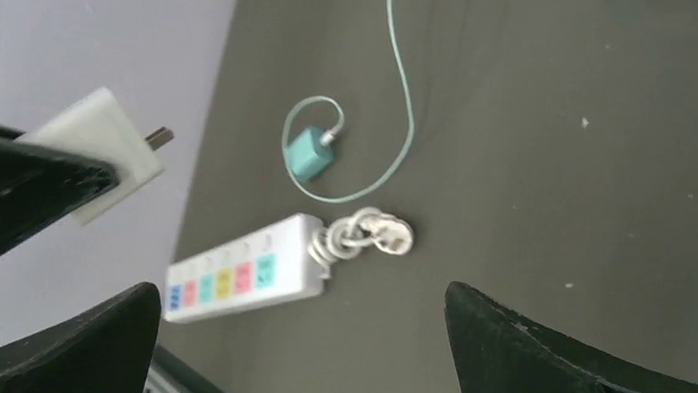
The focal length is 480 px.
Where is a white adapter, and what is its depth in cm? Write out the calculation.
Position in the image: (93, 129)
Edges: (73, 105), (132, 191)
Apparent size = √((132 − 73)² + (191 − 105)²) = 104 px
Real size ≈ 5.3 cm
Distance from the camera = focal length × real size / apparent size = 480 × 5.3 / 104 = 24.5 cm
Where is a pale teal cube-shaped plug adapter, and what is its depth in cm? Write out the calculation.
Position in the image: (309, 157)
Edges: (291, 171), (321, 143)
Apparent size = √((321 − 291)² + (171 − 143)²) = 41 px
Real size ≈ 4.4 cm
Distance from the camera = focal length × real size / apparent size = 480 × 4.4 / 41 = 51.5 cm
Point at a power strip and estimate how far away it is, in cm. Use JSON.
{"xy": [263, 269], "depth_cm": 50.2}
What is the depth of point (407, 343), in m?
0.378
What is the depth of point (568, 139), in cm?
31.5
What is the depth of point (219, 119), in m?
0.733
